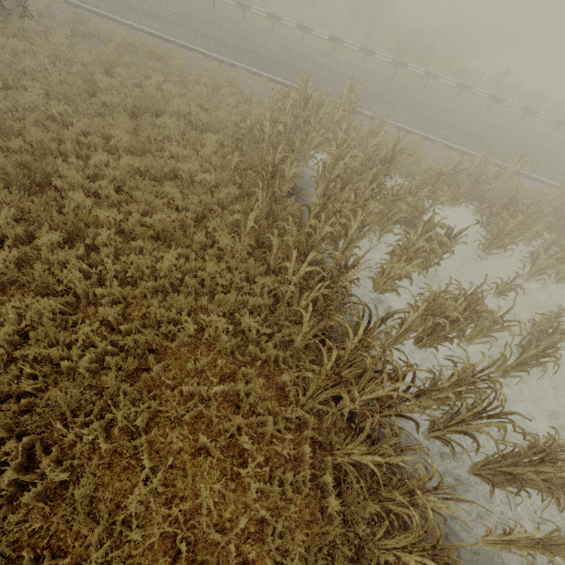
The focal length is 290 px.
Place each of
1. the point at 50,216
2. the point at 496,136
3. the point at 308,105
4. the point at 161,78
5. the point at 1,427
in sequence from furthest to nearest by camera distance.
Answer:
1. the point at 496,136
2. the point at 161,78
3. the point at 308,105
4. the point at 50,216
5. the point at 1,427

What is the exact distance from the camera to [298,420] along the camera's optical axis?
4741 mm

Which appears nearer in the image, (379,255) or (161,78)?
(379,255)

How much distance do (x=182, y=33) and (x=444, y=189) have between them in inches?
555

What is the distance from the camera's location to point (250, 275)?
238 inches

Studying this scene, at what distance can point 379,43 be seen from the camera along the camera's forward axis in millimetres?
20356

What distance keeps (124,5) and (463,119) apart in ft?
58.8

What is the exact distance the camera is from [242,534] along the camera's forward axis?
374cm

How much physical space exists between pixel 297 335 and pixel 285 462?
1953mm

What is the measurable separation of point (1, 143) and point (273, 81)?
34.8 ft

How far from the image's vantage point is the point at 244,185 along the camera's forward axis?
25.6ft

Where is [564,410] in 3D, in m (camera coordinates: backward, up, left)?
(-6.66, -2.88, -6.35)

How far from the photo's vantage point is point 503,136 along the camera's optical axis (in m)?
14.8

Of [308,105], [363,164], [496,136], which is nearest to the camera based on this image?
[363,164]

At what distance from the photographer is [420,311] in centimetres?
515

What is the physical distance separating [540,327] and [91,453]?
31.0 ft

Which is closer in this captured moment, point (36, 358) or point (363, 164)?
point (36, 358)

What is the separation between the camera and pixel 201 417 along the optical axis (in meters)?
4.44

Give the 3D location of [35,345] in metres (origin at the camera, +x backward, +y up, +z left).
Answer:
(-4.29, -0.93, 3.67)

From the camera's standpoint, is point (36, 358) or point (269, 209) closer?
point (36, 358)

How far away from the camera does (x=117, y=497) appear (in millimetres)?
3672
